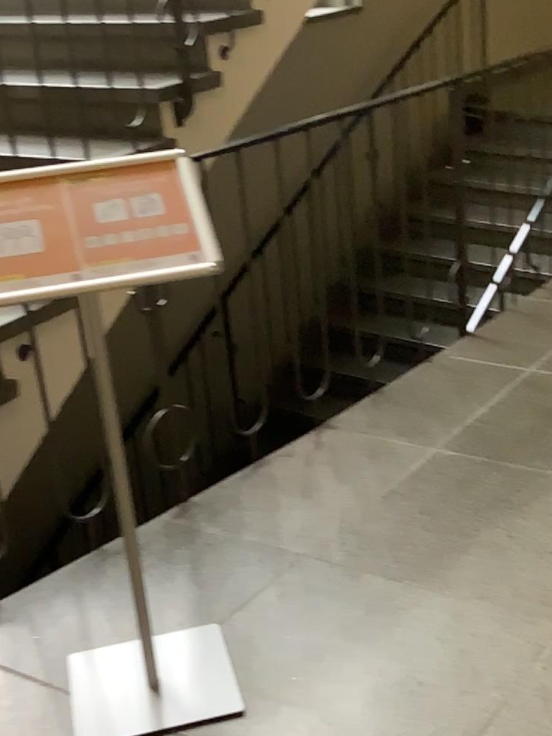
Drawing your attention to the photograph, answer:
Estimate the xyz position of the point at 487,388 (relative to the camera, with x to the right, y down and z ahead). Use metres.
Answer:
(0.68, 0.06, 3.78)

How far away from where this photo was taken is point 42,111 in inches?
166

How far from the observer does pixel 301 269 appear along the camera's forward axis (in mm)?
3607

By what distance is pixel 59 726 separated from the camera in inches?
94.4

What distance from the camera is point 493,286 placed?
4.50 m

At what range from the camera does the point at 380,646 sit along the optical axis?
2541 mm

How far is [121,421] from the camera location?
310cm

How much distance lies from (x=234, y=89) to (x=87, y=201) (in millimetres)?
2116

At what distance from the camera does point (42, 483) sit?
3.33 meters

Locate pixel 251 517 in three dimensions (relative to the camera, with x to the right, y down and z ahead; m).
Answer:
(-0.06, 0.39, 3.13)

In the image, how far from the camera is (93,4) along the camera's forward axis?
4648 millimetres

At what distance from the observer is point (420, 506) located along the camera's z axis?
310 centimetres

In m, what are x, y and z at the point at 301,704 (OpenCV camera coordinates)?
(0.05, 0.67, 2.39)
